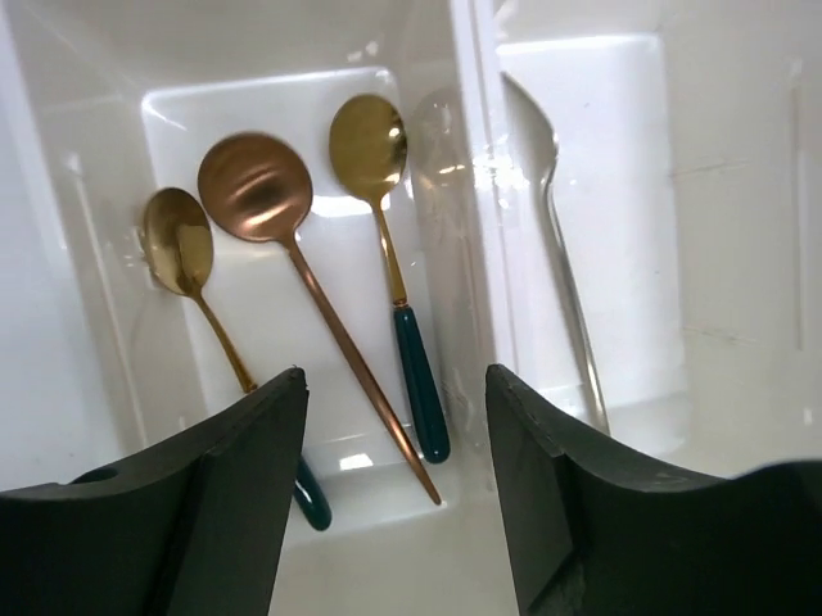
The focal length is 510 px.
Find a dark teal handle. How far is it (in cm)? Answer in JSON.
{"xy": [427, 410], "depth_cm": 25.9}
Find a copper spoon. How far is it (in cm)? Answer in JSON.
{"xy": [252, 180], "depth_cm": 22.2}
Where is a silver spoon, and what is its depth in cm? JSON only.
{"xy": [523, 112], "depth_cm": 25.7}
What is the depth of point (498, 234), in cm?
17.6
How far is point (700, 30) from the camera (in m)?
0.24
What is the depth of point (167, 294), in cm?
22.9
